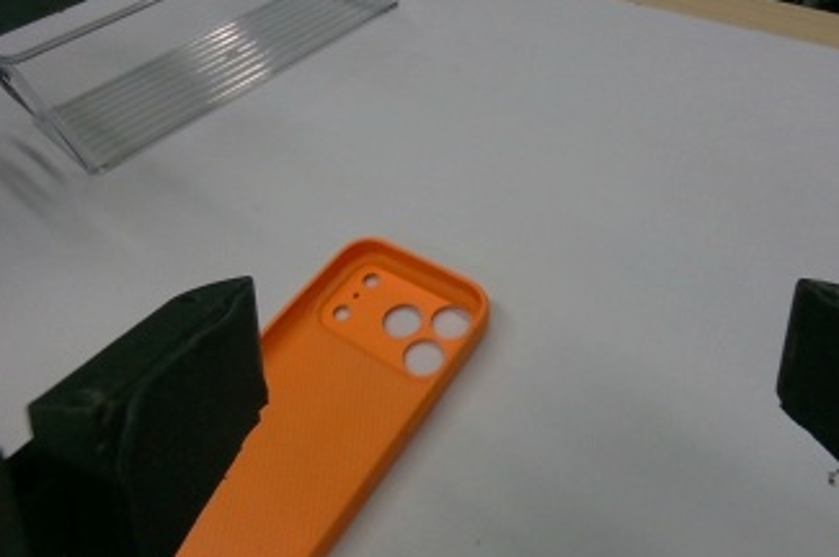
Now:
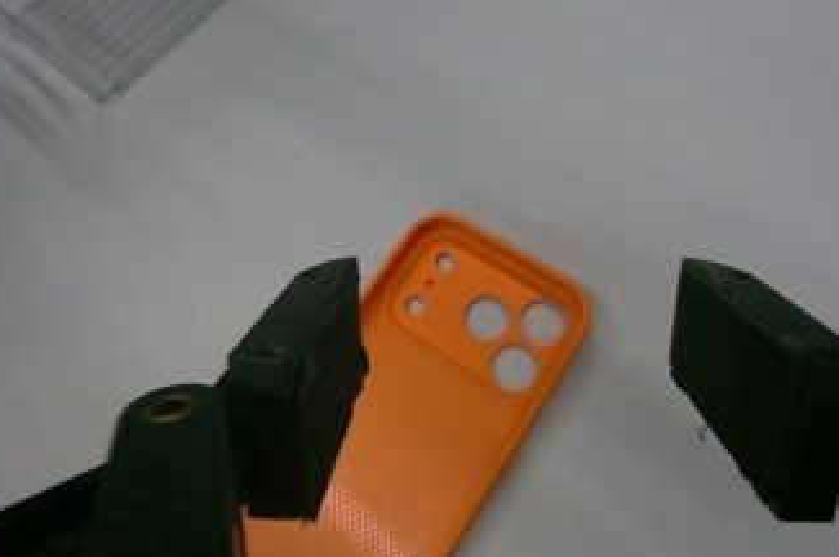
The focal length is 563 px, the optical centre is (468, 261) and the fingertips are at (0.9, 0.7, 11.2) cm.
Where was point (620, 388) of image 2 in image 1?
[516, 372]
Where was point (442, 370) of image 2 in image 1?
[360, 361]
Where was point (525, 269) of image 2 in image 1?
[437, 280]
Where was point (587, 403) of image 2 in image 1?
[488, 383]
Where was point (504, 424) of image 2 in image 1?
[410, 402]
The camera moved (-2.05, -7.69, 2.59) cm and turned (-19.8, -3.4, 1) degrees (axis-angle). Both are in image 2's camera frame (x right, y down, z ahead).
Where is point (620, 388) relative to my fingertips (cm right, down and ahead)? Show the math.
Same point in image 1: (516, 372)
Lens distortion: small
Without the rotation = (516, 372) rotated by (19.8, 3.4, -1) degrees = (550, 174)
Disparity in y = 174 - 388 = -214 px
Pixels from centre = 174 - 261 = -87 px
Depth = (focal length * move down - pixels from centre * move ahead) / disparity = (563 * (-7.69) - (-87) * 2.59) / (-214) = (-4329.47 - (-225.33)) / (-214) = -4104.14 / (-214) = 19.2 cm
Right of the camera = (x - centre x) * depth / focal length = (620 - 468) * 19.2 / 563 = 5.2 cm
Down from the camera = (y - centre y) * depth / focal length = (388 - 261) * 19.2 / 563 = 4.3 cm
From the fingertips = (right, down, depth) - fingertips = (5.2, 4.3, 19.2) - (0.9, 0.7, 11.2) = (4.3, 3.6, 8.0) cm
Between the fingers? no
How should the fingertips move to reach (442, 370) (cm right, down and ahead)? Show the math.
Same point in image 1: (360, 361)
Lens distortion: small
Without the rotation = (360, 361) rotated by (19.8, 3.4, -1) degrees = (395, 166)
Disparity in y = 166 - 370 = -204 px
Pixels from centre = 166 - 261 = -95 px
Depth = (focal length * move down - pixels from centre * move ahead) / disparity = (563 * (-7.69) - (-95) * 2.59) / (-204) = (-4329.47 - (-246.05)) / (-204) = -4083.42 / (-204) = 20.0 cm
Right of the camera = (x - centre x) * depth / focal length = (442 - 468) * 20.0 / 563 = -0.9 cm
Down from the camera = (y - centre y) * depth / focal length = (370 - 261) * 20.0 / 563 = 3.9 cm
From the fingertips = (right, down, depth) - fingertips = (-0.9, 3.9, 20.0) - (0.9, 0.7, 11.2) = (-1.8, 3.2, 8.8) cm
Between the fingers? no
